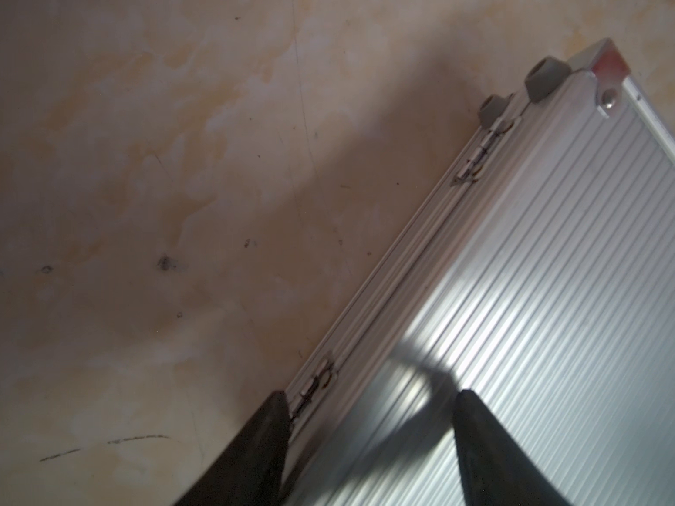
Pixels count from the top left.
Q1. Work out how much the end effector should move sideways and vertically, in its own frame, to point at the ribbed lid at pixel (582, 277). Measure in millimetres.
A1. In the tool frame, pointing the fingers straight at the ribbed lid at pixel (582, 277) calls for a shift of 76 mm to the right and 31 mm up.

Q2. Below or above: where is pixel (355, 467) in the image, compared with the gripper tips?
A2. In the image, pixel (355, 467) is below the gripper tips.

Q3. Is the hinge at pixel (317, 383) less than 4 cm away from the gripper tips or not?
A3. Yep.

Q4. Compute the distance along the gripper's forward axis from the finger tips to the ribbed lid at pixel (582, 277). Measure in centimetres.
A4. The ribbed lid at pixel (582, 277) is 2.4 cm ahead.

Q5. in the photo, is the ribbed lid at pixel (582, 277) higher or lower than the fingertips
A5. In the photo, the ribbed lid at pixel (582, 277) appears higher than the fingertips.

